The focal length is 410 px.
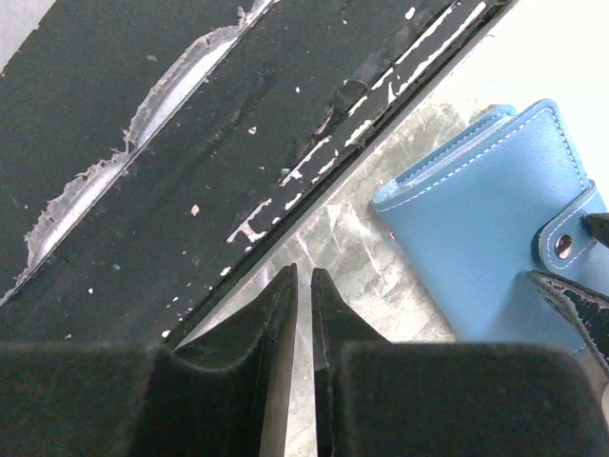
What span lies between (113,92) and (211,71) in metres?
0.038

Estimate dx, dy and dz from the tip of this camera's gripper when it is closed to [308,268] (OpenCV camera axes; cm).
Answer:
(0.3, 0.0, 3.7)

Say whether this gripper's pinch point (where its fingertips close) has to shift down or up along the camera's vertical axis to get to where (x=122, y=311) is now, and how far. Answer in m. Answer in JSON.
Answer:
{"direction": "down", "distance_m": 0.019}

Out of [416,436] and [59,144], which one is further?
[59,144]

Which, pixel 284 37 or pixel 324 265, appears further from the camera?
pixel 324 265

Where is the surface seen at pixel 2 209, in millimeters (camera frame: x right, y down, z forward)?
(-121, -7, 168)

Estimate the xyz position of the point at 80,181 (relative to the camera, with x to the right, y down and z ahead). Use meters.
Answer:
(-0.089, -0.019, 0.167)

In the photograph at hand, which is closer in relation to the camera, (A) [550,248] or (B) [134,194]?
(A) [550,248]

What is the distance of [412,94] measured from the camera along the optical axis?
17.1 cm

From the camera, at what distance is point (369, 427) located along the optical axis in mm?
29

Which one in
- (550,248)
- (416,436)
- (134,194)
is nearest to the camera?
(416,436)

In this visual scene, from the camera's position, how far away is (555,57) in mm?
170

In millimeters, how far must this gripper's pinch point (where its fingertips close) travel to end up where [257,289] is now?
45

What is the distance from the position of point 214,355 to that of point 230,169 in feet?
0.366

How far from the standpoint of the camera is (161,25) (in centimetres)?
15.4

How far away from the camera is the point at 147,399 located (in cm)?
3.3

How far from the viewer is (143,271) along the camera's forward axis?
18.2 centimetres

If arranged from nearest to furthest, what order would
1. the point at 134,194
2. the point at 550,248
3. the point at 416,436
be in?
the point at 416,436, the point at 550,248, the point at 134,194

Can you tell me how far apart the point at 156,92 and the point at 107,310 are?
9.7 cm

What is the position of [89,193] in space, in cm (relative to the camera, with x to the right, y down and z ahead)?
(-8.7, -1.4, 16.9)

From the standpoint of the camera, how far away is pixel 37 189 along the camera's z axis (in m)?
0.167

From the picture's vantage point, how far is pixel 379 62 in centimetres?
16.6

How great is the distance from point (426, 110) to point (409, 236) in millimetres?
55

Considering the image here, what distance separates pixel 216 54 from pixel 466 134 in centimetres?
10.6

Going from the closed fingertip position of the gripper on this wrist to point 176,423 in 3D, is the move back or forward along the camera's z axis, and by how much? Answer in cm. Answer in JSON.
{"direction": "back", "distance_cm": 11.1}

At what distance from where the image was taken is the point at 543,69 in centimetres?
17.1

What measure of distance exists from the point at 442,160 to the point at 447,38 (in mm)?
52
